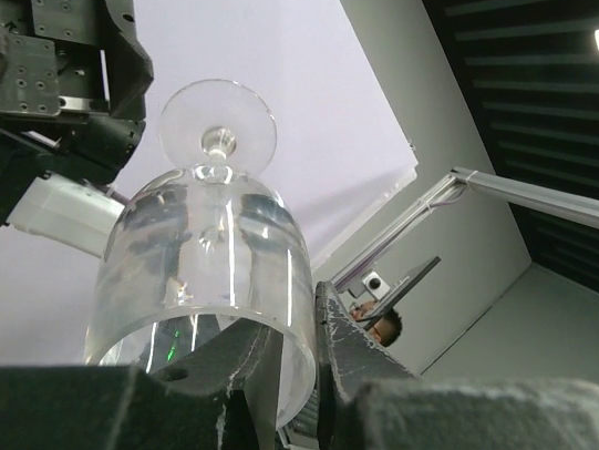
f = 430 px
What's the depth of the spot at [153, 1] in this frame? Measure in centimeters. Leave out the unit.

68.5

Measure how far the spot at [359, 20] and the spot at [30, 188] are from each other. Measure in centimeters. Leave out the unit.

185.9

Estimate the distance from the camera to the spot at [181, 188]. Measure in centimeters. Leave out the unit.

14.6

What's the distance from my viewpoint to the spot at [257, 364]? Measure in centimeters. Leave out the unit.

7.9

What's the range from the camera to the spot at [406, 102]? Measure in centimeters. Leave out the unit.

209.5

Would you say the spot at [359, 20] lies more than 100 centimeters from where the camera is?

Yes

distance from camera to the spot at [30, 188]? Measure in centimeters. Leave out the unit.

36.4

